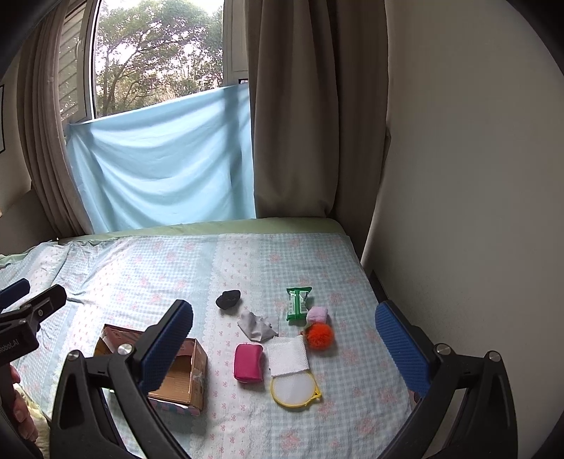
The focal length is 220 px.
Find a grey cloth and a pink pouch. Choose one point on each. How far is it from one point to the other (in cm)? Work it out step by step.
Grey cloth: pixel (256, 326), depth ≈ 53.0 cm
Pink pouch: pixel (249, 362), depth ≈ 41.5 cm
Offset in the image plane ≈ 4.4 cm
Depth offset = 53.0 − 41.5 = 11.5 cm
Straight-line distance = √(offset in the image plane² + depth offset²) = √(4.4² + 11.5²) = 12.3 cm
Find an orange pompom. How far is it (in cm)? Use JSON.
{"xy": [319, 335], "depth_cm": 46.2}
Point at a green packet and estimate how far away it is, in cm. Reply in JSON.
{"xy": [298, 304], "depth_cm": 55.0}
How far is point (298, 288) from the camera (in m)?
0.596
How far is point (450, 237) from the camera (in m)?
0.453
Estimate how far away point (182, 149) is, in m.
0.903
